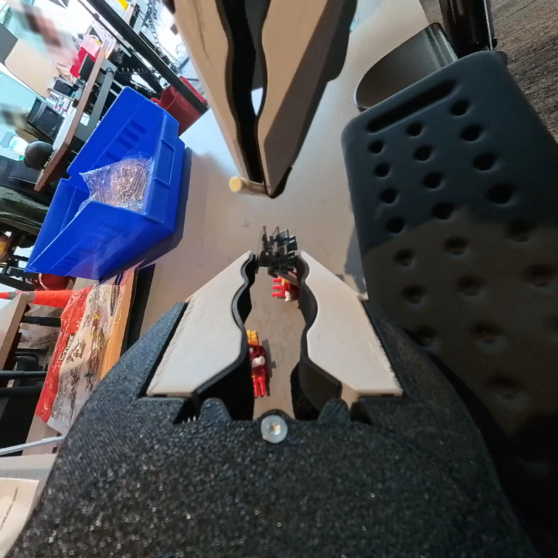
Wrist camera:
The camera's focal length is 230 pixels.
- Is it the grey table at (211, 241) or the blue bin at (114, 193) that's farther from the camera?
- the blue bin
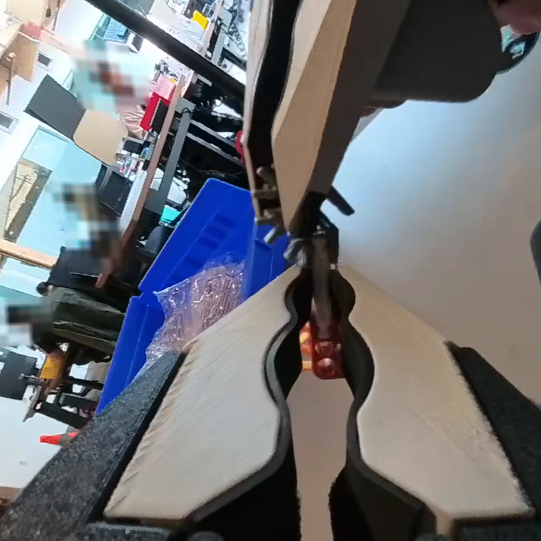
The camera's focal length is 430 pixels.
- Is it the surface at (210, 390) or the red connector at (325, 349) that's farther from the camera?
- the red connector at (325, 349)
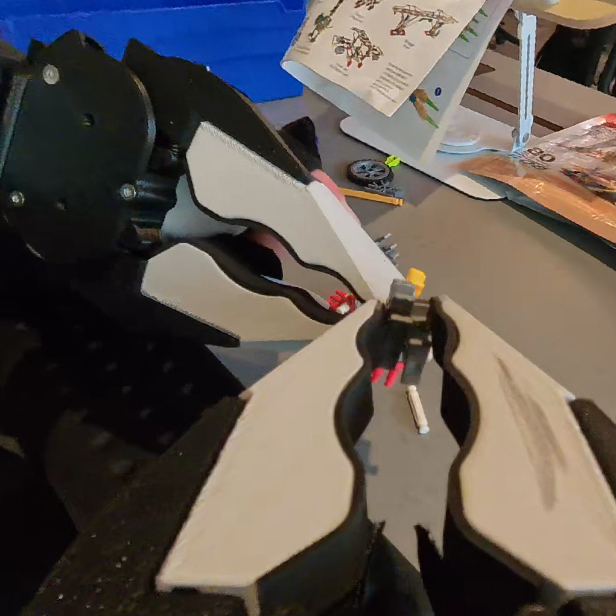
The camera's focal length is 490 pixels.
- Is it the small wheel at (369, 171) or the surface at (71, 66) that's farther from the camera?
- the small wheel at (369, 171)
